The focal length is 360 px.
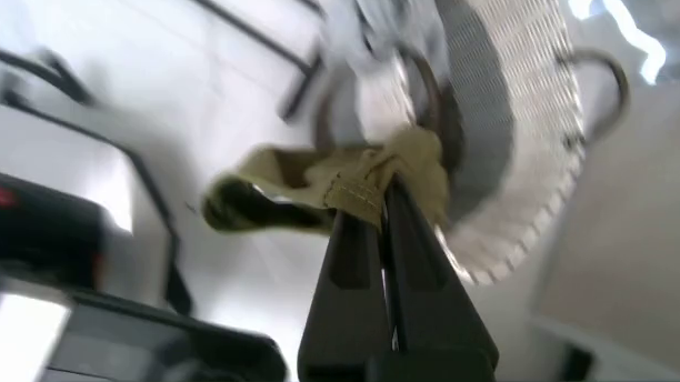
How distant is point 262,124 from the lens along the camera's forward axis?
85.9cm

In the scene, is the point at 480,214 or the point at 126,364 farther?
the point at 480,214

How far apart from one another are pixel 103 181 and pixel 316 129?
0.452 metres

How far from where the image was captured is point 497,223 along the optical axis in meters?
0.609

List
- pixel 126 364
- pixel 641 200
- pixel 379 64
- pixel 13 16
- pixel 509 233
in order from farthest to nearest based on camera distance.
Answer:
pixel 641 200 > pixel 13 16 > pixel 509 233 > pixel 379 64 > pixel 126 364

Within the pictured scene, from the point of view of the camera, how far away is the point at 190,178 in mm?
817

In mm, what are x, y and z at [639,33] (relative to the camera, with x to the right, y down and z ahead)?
(1006, -529, 1178)

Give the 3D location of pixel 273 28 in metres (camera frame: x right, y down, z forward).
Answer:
(-0.158, -0.390, 0.858)

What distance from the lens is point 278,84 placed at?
0.867m

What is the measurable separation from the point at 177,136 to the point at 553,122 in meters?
0.753

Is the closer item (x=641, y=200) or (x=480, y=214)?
(x=480, y=214)

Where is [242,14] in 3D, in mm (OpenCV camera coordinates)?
(-227, -412, 836)

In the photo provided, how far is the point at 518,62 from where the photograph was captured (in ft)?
2.105

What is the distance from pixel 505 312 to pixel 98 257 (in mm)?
1053

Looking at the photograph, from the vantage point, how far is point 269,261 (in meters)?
0.877

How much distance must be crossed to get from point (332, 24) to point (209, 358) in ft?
1.338

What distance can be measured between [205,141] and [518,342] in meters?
1.071

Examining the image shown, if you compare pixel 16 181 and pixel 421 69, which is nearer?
pixel 421 69

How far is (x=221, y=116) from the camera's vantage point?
32.71 inches

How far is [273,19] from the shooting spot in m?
0.857

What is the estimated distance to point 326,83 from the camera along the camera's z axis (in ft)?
2.933

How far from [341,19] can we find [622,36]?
127.4 cm

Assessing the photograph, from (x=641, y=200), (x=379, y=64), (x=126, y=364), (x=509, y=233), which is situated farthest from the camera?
(x=641, y=200)
